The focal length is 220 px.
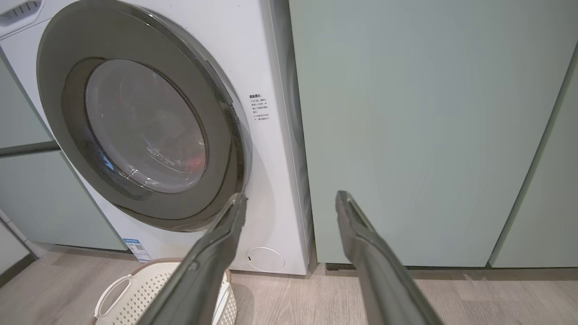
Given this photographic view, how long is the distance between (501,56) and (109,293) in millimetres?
916

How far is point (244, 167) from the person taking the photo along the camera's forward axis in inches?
17.20

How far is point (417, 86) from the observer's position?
35.1 cm

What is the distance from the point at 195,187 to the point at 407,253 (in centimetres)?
53.5

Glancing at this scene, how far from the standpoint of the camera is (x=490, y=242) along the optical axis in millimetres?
484

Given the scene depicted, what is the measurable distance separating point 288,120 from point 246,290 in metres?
0.526

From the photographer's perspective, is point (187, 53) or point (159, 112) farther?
point (159, 112)

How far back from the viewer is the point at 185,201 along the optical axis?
1.750 ft

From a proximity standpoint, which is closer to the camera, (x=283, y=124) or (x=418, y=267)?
(x=283, y=124)

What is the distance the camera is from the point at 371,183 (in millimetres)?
452

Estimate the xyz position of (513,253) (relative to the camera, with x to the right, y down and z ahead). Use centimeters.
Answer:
(52.7, 20.8, 49.1)

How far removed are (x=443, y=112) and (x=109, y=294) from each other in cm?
81.5

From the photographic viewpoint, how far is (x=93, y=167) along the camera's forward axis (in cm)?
53.2

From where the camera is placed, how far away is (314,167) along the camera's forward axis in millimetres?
453

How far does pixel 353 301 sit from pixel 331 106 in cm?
51.3

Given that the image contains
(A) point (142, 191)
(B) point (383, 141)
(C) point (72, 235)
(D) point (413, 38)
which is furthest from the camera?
(C) point (72, 235)

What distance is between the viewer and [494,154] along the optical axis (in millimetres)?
387

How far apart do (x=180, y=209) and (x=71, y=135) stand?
11.98 inches

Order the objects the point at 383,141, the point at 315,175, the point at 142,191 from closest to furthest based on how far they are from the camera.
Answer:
the point at 383,141 < the point at 315,175 < the point at 142,191

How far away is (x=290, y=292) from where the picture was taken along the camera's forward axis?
2.043ft

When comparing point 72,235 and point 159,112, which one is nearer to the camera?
point 159,112

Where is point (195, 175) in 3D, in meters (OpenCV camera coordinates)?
(-0.223, 0.028, 0.526)

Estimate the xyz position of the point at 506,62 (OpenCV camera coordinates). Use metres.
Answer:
(0.331, -0.155, 0.317)
